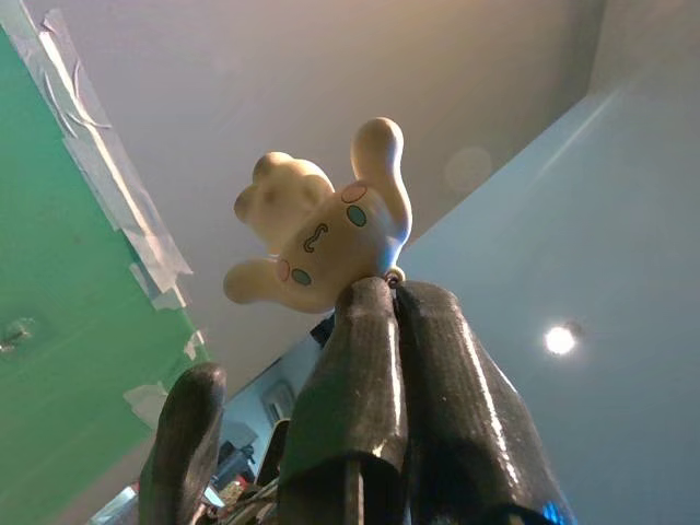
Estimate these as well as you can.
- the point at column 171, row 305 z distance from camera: 564 millimetres
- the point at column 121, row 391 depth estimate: 557 millimetres
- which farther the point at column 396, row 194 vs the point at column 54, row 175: the point at column 54, row 175
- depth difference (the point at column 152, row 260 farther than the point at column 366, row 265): 423 millimetres
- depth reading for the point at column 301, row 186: 115 millimetres
